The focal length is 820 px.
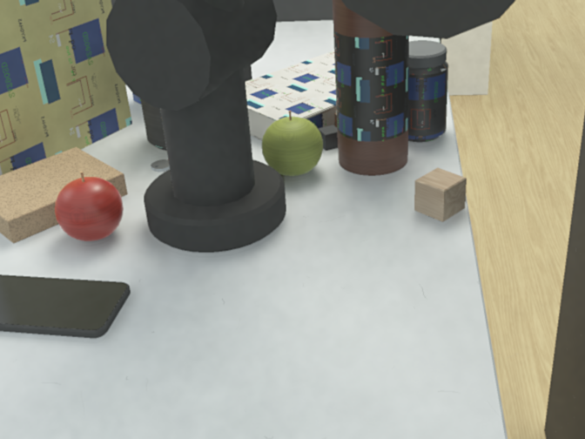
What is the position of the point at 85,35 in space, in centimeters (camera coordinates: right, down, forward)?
(-23.6, -21.0, 93.0)

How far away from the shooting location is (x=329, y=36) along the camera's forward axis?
50.21 inches

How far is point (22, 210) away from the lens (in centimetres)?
79.4

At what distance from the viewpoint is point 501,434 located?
0.540 metres

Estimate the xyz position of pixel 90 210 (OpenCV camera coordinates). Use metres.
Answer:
(-0.185, -0.008, 0.750)

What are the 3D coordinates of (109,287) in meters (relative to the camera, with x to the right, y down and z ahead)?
(-0.158, 0.058, 0.702)

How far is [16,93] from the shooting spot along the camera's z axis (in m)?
0.876

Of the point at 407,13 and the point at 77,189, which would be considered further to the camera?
the point at 77,189

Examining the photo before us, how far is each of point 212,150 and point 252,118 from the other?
238mm

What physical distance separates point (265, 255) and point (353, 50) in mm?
223

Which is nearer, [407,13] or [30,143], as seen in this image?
[407,13]

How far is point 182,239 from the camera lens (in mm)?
750

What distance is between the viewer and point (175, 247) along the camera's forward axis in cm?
76.0

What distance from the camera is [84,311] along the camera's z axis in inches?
26.53

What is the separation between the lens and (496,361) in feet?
6.507

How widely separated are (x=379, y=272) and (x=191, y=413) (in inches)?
8.65

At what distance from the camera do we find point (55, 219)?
2.667 feet

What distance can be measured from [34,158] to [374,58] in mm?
399

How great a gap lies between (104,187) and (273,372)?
0.268 metres

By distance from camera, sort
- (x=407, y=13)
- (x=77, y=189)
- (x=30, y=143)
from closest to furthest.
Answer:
(x=407, y=13), (x=77, y=189), (x=30, y=143)

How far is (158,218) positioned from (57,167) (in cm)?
18.1

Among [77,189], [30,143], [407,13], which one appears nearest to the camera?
[407,13]
